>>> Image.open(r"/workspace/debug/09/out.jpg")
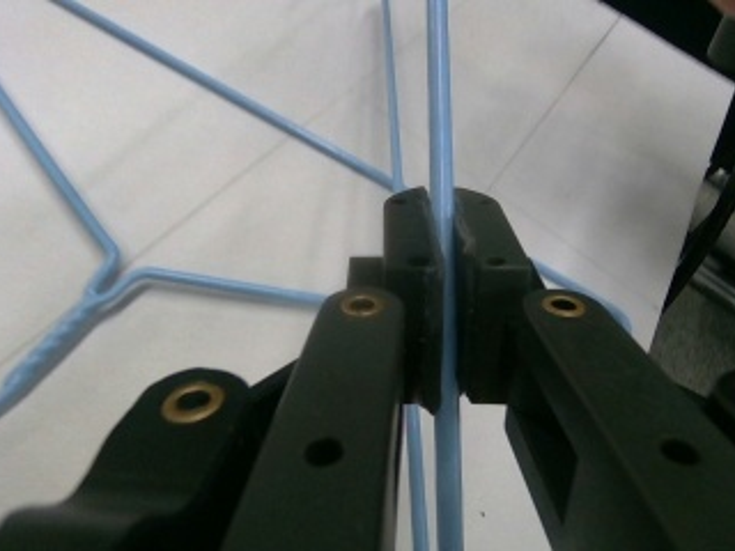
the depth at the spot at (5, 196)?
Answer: 197mm
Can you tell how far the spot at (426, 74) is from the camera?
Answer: 292mm
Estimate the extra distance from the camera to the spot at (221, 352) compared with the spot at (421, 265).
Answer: 96mm
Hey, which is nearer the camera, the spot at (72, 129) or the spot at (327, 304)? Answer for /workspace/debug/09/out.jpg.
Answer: The spot at (327, 304)
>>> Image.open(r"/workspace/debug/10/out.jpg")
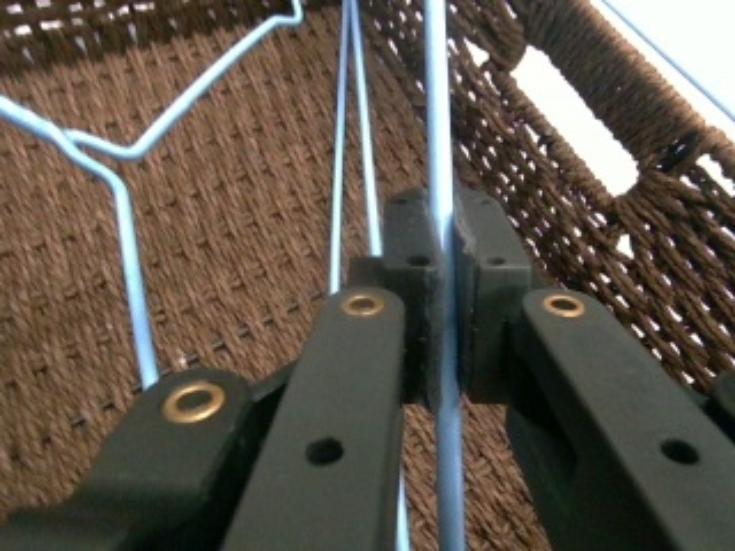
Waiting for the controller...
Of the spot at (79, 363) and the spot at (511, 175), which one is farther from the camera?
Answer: The spot at (511, 175)
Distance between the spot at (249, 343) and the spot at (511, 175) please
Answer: 148mm
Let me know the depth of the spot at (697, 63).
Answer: 378mm
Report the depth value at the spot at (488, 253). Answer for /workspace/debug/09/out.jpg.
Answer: 88mm
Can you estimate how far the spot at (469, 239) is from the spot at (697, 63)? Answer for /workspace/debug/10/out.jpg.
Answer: 409mm
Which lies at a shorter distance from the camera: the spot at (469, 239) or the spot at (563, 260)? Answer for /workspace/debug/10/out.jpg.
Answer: The spot at (469, 239)
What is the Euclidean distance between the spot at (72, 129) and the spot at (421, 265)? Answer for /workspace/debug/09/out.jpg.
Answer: 195mm
